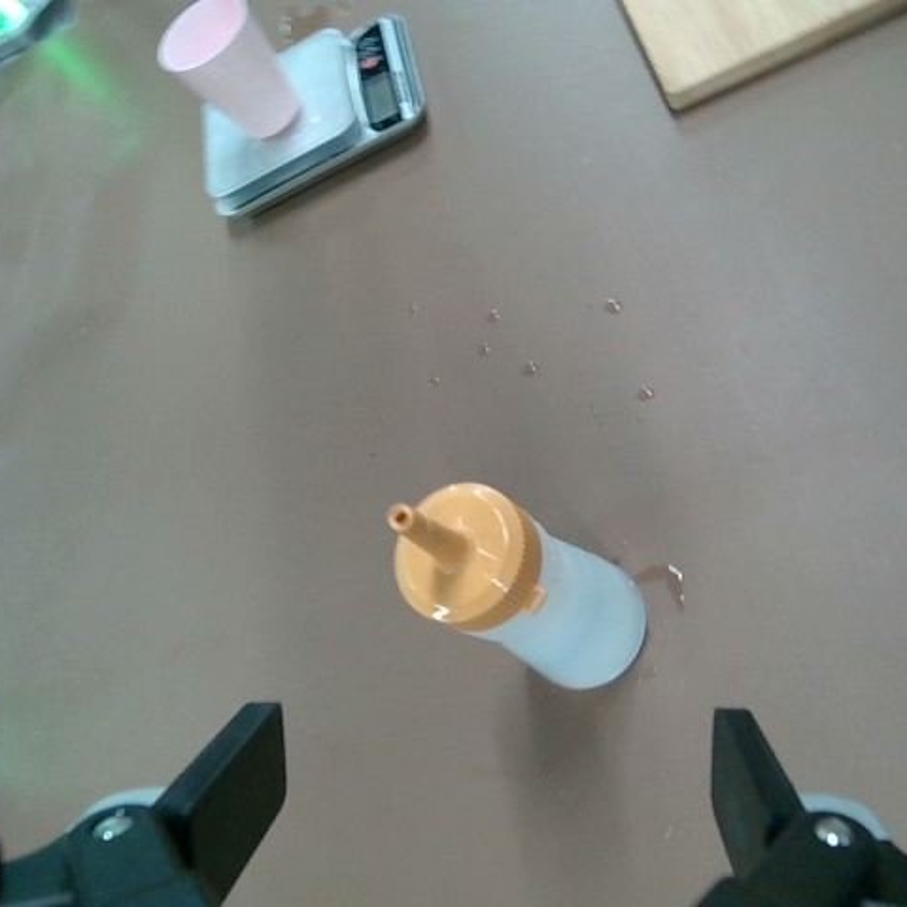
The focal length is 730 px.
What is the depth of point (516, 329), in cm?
49.6
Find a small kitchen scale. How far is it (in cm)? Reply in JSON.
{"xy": [356, 84], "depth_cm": 61.9}
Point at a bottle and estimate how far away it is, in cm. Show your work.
Position in the image: (482, 571)
Opposite edges: (484, 638), (541, 527)
Size in the image = sqrt((541 - 484)^2 + (638 - 527)^2) = 125 px
Real size ≈ 4.7 cm
Distance = focal length * real size / size in the image = 730 * 4.7 / 125 = 27.4 cm
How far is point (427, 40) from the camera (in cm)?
65.0
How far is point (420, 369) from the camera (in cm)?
51.2
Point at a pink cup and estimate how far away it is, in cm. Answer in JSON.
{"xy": [218, 48], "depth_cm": 53.1}
